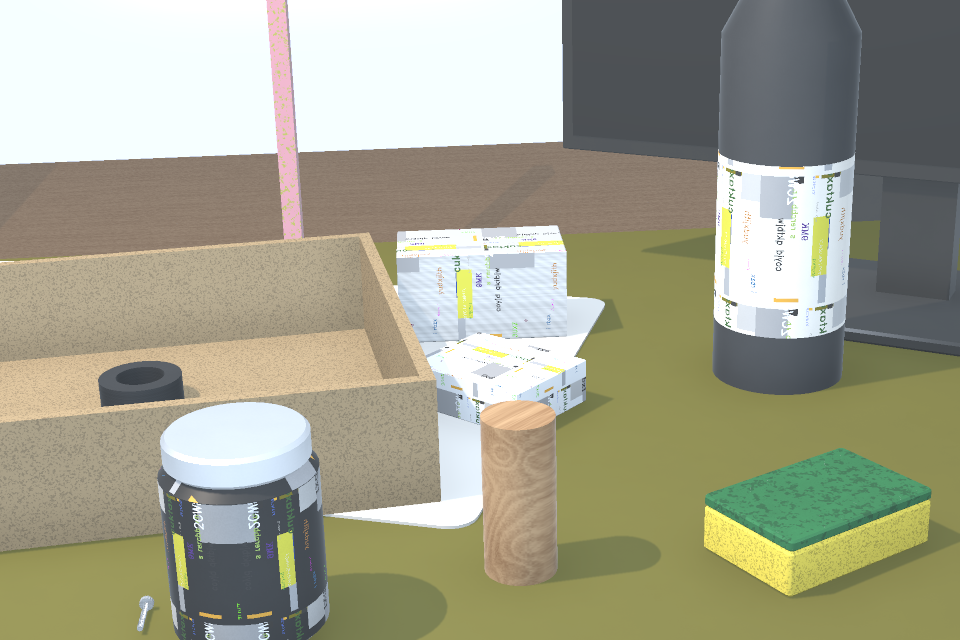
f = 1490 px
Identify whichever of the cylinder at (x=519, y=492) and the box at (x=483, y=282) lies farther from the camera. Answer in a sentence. Of the two, the cylinder at (x=519, y=492) and the box at (x=483, y=282), the farther is the box.
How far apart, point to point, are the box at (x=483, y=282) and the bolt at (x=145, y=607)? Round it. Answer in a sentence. The bolt at (x=145, y=607) lies at a distance from the box at (x=483, y=282) of about 42 cm.
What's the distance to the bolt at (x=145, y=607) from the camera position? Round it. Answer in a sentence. The depth of the bolt at (x=145, y=607) is 74 cm.
